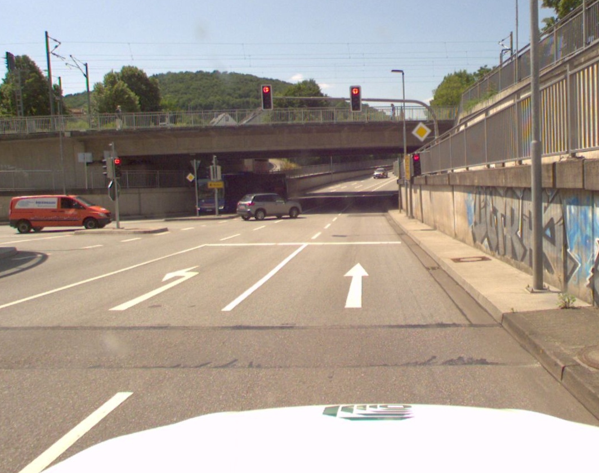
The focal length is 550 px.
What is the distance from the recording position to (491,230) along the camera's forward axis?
11.1 meters

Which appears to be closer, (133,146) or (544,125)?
(544,125)

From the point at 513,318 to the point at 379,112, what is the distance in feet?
129

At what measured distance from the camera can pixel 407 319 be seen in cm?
666

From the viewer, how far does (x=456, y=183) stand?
1450cm

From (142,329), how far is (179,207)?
38.2 meters

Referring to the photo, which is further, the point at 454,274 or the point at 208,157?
the point at 208,157

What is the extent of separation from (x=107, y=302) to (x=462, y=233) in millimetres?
9710

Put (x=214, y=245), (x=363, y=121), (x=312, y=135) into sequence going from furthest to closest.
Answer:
(x=312, y=135) → (x=363, y=121) → (x=214, y=245)

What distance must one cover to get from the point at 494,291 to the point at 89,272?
832cm

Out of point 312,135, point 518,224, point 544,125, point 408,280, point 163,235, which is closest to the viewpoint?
point 544,125

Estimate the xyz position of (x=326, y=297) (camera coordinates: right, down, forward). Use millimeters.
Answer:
(455, 890, 8213)

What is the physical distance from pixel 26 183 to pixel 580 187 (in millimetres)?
42854

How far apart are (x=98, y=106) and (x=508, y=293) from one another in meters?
72.1

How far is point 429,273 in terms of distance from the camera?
1047cm

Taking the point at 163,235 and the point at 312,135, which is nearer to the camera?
the point at 163,235

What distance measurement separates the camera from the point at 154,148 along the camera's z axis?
42.5 meters

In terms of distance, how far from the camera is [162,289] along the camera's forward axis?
31.1 feet

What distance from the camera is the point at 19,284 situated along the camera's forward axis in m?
10.6

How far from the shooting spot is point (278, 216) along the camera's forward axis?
35728mm

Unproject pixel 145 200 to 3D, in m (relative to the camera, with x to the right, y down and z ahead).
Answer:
(-11.11, -2.74, 42.04)

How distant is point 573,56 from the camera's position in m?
6.27

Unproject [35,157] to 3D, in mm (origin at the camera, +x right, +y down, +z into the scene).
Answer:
(-18891, -5846, 41912)
